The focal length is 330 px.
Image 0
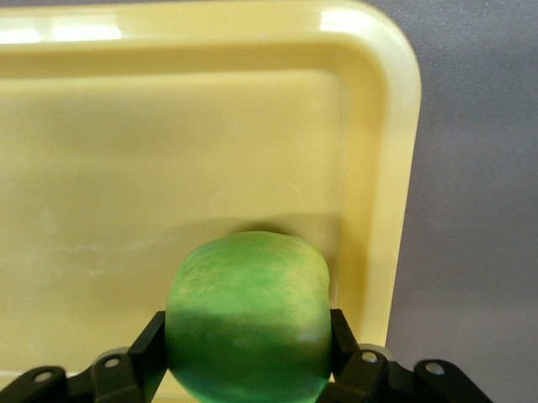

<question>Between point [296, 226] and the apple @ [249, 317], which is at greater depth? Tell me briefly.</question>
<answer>Point [296, 226].</answer>
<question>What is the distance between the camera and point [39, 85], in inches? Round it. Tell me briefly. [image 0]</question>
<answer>Maybe 6 in.</answer>
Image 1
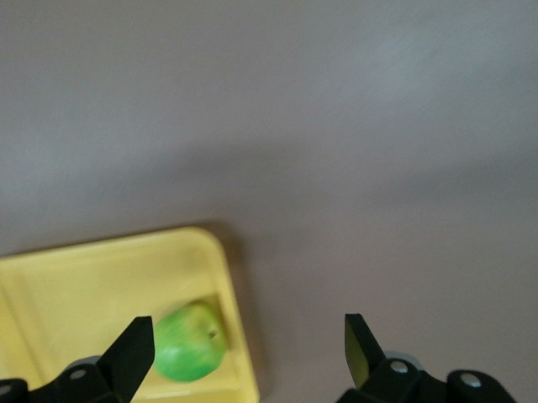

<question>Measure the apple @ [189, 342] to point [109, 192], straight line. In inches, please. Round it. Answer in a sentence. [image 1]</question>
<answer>The distance is about 8 in.</answer>
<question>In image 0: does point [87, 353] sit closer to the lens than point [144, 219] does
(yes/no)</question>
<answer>no</answer>
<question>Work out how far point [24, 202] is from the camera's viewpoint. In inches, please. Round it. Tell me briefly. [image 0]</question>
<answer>Roughly 7 in from the viewpoint.</answer>
